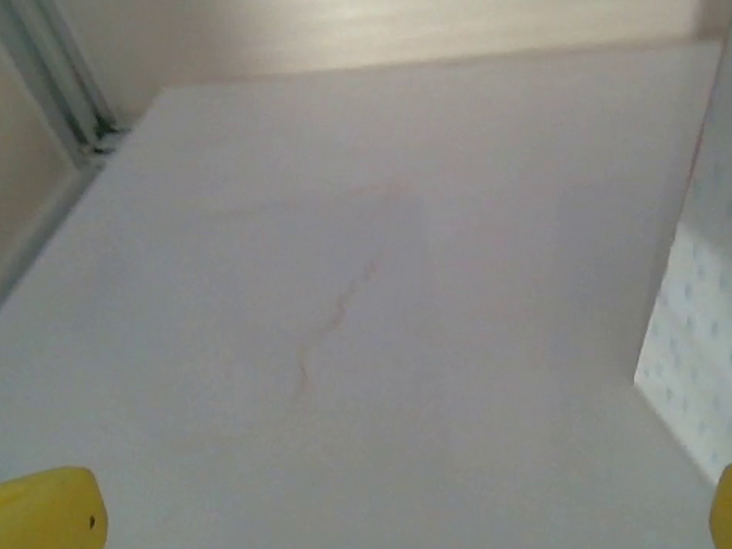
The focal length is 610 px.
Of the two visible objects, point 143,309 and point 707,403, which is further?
point 143,309

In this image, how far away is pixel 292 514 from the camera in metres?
0.223

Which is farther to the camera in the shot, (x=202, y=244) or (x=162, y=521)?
(x=202, y=244)

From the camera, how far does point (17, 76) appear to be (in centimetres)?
46.6

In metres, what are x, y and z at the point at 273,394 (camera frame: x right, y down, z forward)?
(-0.039, 0.051, 0.263)

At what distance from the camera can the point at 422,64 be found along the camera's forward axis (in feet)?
1.531

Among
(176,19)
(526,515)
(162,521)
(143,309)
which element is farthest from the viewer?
(176,19)

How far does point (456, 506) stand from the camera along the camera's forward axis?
21.4 centimetres

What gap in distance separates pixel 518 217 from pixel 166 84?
1.098 feet

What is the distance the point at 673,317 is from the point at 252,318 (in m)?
0.188

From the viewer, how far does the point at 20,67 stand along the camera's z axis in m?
0.466

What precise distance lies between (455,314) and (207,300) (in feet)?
0.416

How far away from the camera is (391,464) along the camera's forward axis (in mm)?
230

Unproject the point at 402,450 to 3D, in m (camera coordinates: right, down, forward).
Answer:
(0.014, 0.067, 0.233)

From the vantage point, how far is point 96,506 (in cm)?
9.7

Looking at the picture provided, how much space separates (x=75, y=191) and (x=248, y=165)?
0.536ft

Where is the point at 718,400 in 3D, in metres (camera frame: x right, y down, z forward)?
(0.109, 0.039, 0.182)

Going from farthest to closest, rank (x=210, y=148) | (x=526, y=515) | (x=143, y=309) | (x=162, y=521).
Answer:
(x=210, y=148), (x=143, y=309), (x=162, y=521), (x=526, y=515)

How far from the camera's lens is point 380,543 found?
0.688ft

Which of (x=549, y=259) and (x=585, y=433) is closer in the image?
(x=585, y=433)

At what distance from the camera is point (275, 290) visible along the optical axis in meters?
0.310

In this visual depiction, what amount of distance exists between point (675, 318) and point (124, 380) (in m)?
0.233

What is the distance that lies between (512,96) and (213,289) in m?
0.237
